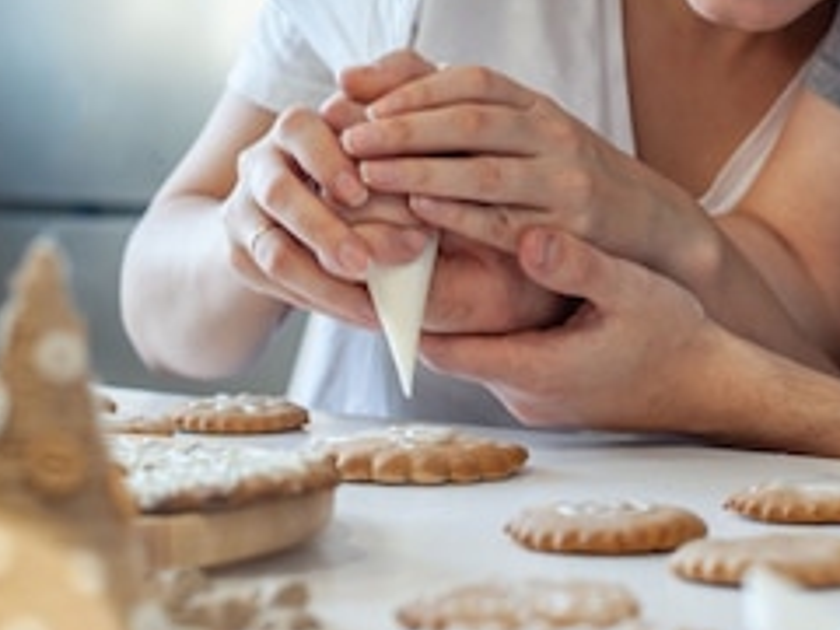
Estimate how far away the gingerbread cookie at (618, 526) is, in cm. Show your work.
Edges: (505, 528), (708, 528)
Real size ≈ 7.9 cm
Size in pixels = 708 - 505 = 203 px
Focal length ≈ 2510 px
Distance from the camera = focal length · real size / size in pixels = 2510 · 7.9 / 203 = 97.7 cm
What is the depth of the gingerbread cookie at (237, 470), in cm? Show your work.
Edges: (122, 472), (337, 478)
Real size ≈ 8.1 cm
Size in pixels = √((337 - 122)² + (478 - 472)²) = 215 px
Distance from the camera = focal length · real size / size in pixels = 2510 · 8.1 / 215 = 94.6 cm
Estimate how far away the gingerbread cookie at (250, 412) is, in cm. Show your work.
Edges: (174, 415), (310, 415)
Real size ≈ 7.1 cm
Size in pixels = 310 - 174 = 136 px
Distance from the camera = focal length · real size / size in pixels = 2510 · 7.1 / 136 = 131.0 cm
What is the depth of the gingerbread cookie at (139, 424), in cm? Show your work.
Edges: (102, 422), (177, 426)
Real size ≈ 3.8 cm
Size in pixels = √((177 - 102)² + (426 - 422)²) = 75 px
Distance from the camera = focal length · real size / size in pixels = 2510 · 3.8 / 75 = 127.2 cm
